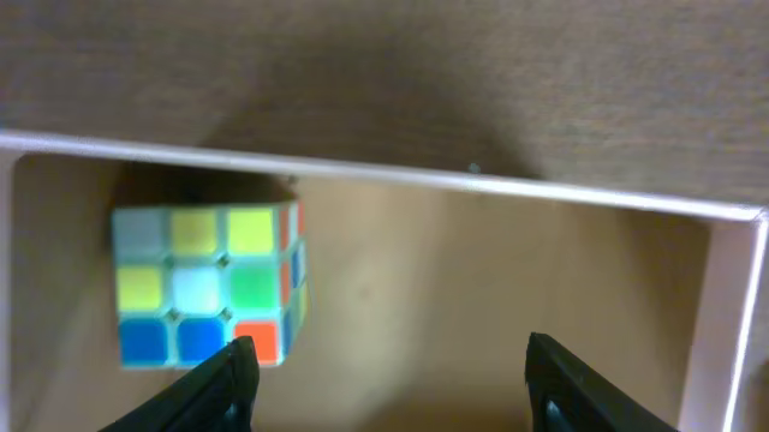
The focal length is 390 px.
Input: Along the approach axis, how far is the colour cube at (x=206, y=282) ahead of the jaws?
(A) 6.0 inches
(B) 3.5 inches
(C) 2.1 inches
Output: C
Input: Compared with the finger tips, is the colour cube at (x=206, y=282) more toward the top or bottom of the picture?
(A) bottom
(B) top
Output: B
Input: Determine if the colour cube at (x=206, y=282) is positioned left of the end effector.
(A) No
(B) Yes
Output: B
